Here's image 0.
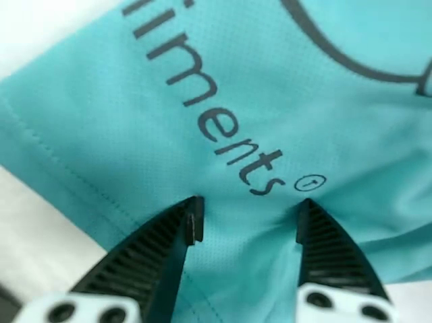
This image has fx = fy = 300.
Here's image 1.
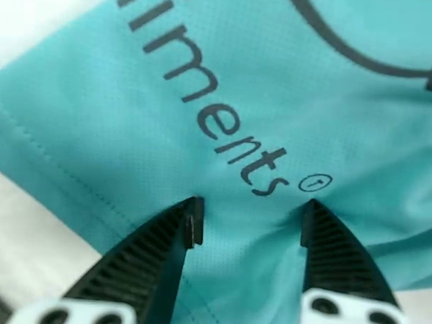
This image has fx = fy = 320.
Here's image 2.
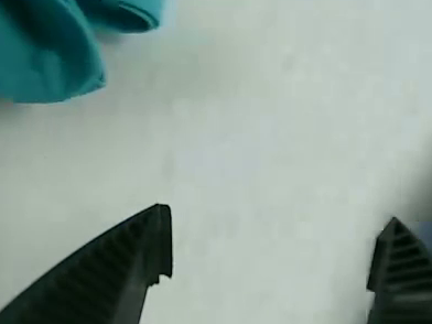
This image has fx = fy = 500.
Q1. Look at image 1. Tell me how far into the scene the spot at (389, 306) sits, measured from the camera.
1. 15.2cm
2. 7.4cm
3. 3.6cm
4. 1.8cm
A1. 2.

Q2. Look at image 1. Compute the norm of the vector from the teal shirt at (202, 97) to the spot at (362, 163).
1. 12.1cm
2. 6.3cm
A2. 2.

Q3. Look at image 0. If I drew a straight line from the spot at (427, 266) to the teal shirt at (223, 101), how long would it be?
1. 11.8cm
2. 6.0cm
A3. 1.

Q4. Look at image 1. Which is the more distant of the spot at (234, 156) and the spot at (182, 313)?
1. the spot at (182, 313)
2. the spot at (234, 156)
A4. 1.

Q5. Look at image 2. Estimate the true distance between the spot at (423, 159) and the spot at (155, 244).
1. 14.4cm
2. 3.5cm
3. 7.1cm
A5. 1.

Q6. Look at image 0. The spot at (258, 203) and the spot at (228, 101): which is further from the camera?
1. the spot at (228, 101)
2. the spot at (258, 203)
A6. 2.

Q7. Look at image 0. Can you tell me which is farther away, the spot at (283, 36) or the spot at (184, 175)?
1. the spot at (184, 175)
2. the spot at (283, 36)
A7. 1.

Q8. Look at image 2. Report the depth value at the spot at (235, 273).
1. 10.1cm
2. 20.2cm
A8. 2.

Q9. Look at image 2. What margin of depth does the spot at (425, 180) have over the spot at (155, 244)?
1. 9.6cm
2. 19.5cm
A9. 1.

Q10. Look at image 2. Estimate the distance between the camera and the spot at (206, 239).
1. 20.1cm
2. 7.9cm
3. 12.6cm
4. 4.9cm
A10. 1.

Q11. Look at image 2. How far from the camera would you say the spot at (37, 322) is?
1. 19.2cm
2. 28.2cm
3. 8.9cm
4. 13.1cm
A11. 3.

